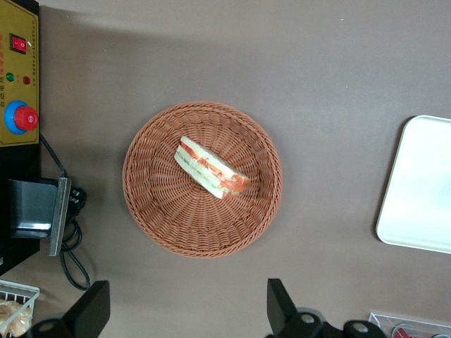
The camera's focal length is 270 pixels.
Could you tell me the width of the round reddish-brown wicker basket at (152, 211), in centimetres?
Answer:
29.1 cm
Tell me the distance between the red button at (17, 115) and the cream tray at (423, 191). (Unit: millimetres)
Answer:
760 mm
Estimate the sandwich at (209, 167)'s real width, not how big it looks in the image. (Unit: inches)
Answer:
2.1 in
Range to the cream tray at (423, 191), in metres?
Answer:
0.547 m
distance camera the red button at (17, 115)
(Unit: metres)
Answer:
0.450 m
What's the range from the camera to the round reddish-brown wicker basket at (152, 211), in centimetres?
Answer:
53.6 cm
